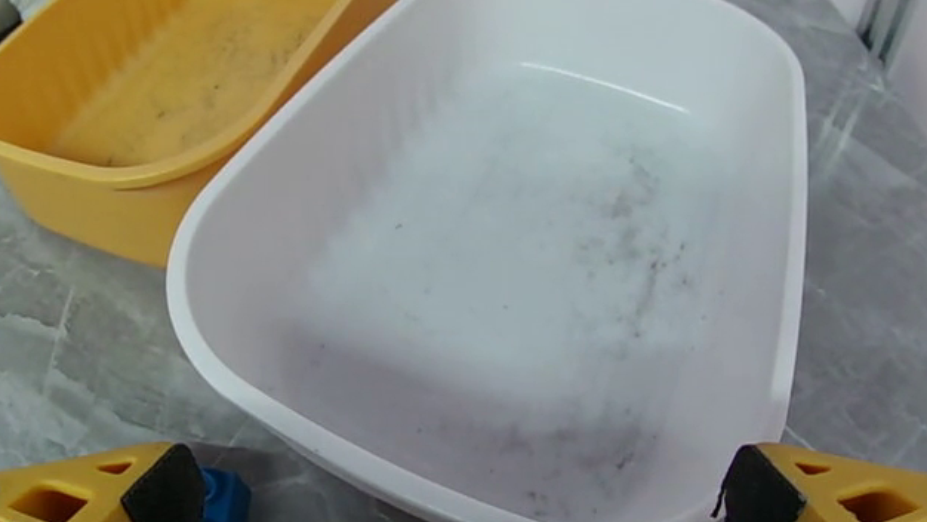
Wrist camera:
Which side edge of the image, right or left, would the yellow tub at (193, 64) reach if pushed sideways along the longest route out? Right.
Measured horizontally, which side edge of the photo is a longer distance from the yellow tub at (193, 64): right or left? Right.
